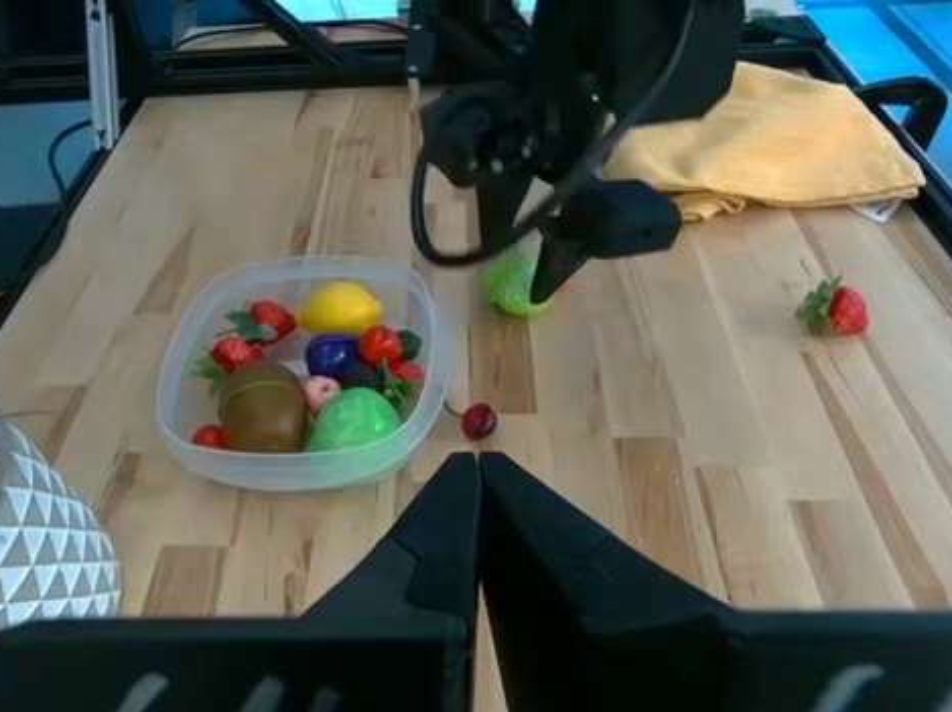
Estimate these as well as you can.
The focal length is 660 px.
### If the gripper drifted off the green ball at (356,422) and ended up over the strawberry at (829,313), which way did it drift, left or right?
(A) right (B) left
(A) right

### Splitting the image down the middle, would the right piece hold more or less of the yellow cloth at (788,149) than the left piece?
(A) more (B) less
(A) more

### Along the image's horizontal, which way should someone push the green ball at (356,422) to move it toward the strawberry at (829,313), right or left?
(A) right (B) left
(A) right

### If the yellow cloth at (788,149) gets towed away from the middle of the image, which side goes last, left or right?
(A) left (B) right
(A) left

